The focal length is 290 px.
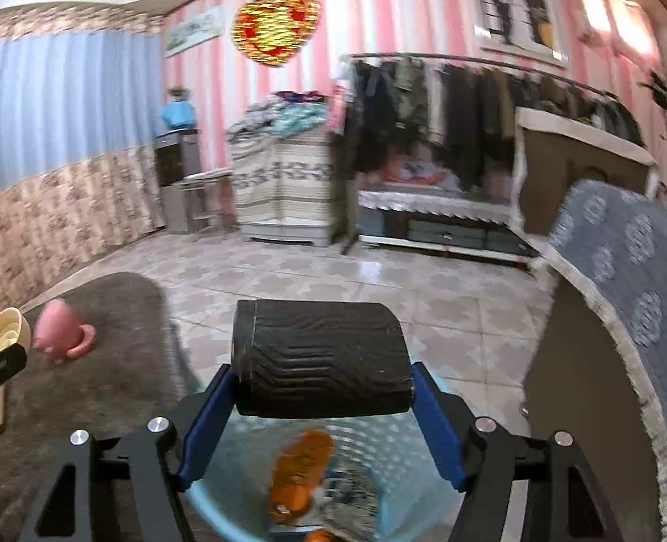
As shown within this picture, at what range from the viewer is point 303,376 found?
0.344 feet

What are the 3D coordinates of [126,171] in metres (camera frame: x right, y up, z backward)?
(-1.975, 1.000, -2.222)

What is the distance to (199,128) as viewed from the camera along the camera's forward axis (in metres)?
2.478

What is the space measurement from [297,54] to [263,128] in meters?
0.845

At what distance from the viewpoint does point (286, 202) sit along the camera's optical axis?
199.0 centimetres

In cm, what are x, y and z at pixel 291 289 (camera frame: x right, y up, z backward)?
(-21.7, -9.6, -151.0)

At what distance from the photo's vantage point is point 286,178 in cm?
191.9

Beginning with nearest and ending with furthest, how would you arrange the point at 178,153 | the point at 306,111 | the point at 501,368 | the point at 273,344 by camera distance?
1. the point at 273,344
2. the point at 501,368
3. the point at 306,111
4. the point at 178,153

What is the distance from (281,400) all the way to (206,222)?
9.386 feet

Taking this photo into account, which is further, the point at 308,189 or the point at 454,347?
the point at 308,189

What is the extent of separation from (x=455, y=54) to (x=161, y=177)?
2.836 m

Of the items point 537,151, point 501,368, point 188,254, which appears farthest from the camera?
point 188,254

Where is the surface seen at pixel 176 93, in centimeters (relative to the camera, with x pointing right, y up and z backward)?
(-153.2, 180.1, -225.1)

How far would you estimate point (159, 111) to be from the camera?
2.383 meters

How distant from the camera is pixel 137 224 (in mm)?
2483

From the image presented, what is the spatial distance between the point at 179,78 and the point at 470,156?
9.374ft

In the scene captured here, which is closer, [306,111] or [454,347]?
[454,347]

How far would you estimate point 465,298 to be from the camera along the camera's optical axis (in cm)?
138.6

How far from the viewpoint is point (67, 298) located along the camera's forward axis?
15.50 inches

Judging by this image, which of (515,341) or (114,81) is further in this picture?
(114,81)

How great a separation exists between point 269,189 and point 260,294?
2.806 ft

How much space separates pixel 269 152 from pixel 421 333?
4.916 feet

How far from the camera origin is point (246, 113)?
1828 millimetres
